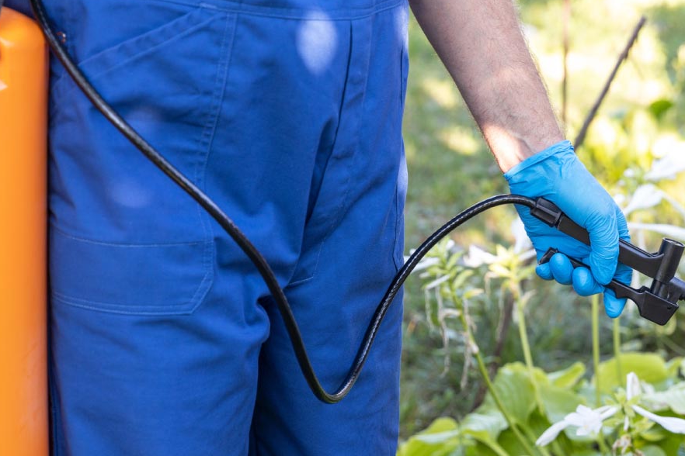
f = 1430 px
Prompt: Am I right that the spray gun trigger is closer to the camera than the plant stem at (507, 416), or not? Return a boolean.
Response: true

Prompt: Between the point at (138, 336) and the blue latex glove at (581, 209), which is further from where the shot was taken?
Response: the blue latex glove at (581, 209)

Prompt: depth check: the point at (122, 427) vs the spray gun at (681, 290), which is farther
Response: the spray gun at (681, 290)

Prompt: What's the distance to the point at (219, 448) from the camera position, in centimeters? A rough figure will do. Say it as you would aloud.
Response: one hundred ten centimetres

Prompt: The point at (524, 422) is how far from the camera, in centimeters? A rough figure will do. Say it as you would aloud.
Response: one hundred sixty-seven centimetres

